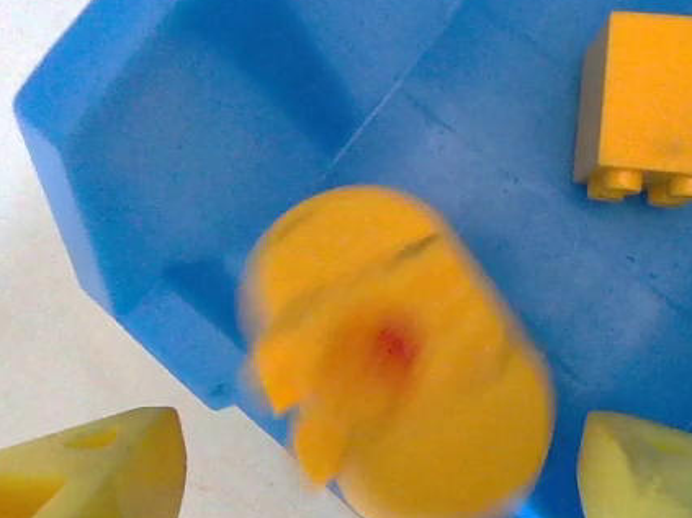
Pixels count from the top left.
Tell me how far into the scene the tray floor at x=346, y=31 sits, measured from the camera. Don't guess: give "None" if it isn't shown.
13.6 cm

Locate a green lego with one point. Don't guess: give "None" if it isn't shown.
None

